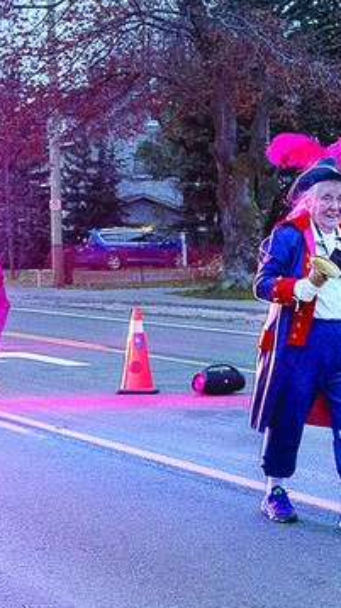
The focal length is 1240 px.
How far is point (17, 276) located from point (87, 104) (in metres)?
17.2

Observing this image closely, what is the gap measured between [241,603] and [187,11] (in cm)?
2176

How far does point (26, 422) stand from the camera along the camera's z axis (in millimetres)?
9503

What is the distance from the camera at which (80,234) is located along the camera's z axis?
52.5m

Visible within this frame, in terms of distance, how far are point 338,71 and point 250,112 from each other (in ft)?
22.6

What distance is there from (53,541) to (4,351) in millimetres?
9763

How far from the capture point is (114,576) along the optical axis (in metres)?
5.29

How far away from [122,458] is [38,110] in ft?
66.2

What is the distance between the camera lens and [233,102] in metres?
28.1

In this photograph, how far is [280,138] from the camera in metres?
6.61

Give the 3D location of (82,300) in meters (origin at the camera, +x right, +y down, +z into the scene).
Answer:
(-1.99, -0.08, 28.02)

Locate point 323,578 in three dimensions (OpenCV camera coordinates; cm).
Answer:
(64, 116, 522)

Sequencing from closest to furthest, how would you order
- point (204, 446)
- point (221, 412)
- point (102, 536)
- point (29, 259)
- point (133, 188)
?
point (102, 536) < point (204, 446) < point (221, 412) < point (29, 259) < point (133, 188)

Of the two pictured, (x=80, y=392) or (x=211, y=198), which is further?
(x=211, y=198)

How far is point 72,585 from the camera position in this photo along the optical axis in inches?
204

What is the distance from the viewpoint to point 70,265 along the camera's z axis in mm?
37245

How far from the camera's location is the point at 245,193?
2846 cm

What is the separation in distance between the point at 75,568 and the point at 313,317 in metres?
1.63

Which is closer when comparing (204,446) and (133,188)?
(204,446)

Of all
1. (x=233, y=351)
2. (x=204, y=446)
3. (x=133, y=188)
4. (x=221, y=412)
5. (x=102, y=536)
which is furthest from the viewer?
(x=133, y=188)

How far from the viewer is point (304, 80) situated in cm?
2404

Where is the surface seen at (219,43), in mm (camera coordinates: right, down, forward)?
(974, -5198, 24995)
